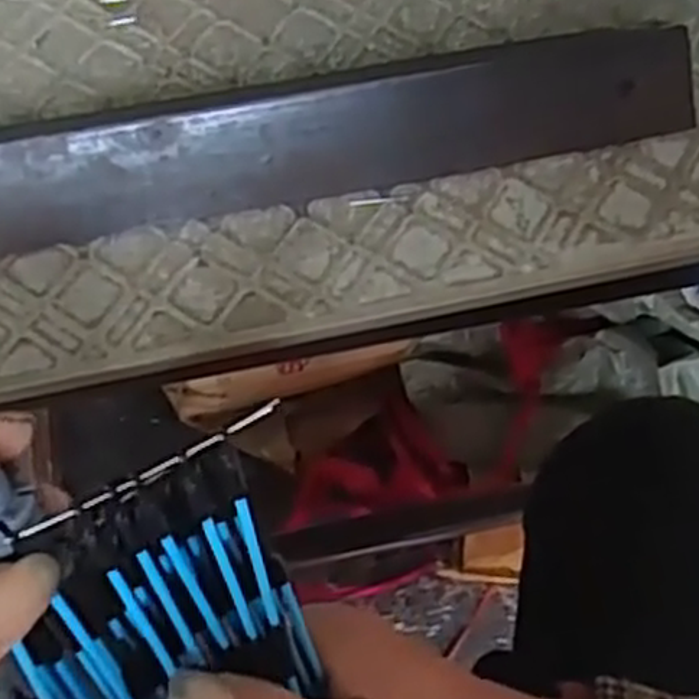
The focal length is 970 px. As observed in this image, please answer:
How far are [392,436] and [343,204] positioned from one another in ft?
2.378

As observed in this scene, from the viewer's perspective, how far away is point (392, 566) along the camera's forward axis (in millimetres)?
1060

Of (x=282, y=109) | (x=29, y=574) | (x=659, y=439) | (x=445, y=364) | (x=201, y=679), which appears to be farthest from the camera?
(x=445, y=364)

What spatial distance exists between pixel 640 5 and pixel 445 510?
72.2cm

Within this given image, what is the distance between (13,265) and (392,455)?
74.3 cm

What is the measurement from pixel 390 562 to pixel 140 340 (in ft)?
2.599

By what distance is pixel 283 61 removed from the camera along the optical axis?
34.4 centimetres

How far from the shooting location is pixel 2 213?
1.036ft

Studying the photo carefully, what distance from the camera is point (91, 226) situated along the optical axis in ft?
1.055

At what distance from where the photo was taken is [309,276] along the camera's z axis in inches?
12.43

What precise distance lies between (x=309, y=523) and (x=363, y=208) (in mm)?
760

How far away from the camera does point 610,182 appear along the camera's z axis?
0.323 meters

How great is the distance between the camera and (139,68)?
34.4 cm

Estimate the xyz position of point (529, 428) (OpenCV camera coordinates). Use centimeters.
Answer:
(18.0, 7.8, 97.1)

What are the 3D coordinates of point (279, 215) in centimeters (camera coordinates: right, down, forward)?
(-2.3, -4.5, 32.4)

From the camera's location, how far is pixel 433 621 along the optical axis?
1.006 metres

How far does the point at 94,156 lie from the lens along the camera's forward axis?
31.0 centimetres

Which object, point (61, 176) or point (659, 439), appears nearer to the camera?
point (61, 176)

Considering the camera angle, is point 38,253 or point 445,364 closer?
point 38,253

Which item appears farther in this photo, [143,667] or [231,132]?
[231,132]

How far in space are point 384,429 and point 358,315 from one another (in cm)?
73.0

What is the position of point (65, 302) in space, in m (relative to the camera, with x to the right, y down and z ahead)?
(-0.090, -0.016, 0.316)

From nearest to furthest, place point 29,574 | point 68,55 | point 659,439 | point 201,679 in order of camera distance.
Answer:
point 29,574 < point 201,679 < point 68,55 < point 659,439
